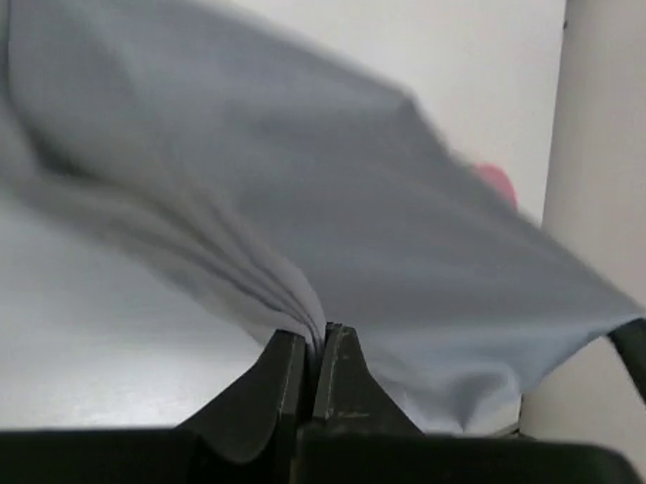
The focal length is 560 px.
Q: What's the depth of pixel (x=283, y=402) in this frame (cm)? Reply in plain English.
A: In camera coordinates, pixel (x=283, y=402) has a depth of 9.0 cm.
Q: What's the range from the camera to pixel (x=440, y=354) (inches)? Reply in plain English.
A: The range from the camera to pixel (x=440, y=354) is 11.2 in.
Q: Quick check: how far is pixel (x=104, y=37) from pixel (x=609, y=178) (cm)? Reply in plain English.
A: The direct distance between pixel (x=104, y=37) and pixel (x=609, y=178) works out to 77.4 cm.
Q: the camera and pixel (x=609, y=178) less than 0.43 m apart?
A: No
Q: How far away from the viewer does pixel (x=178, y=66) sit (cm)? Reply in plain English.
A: Along the camera's viewing axis, pixel (x=178, y=66) is 37.5 cm out.
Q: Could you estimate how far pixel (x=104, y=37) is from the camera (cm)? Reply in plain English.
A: Pixel (x=104, y=37) lies at roughly 33.9 cm from the camera.
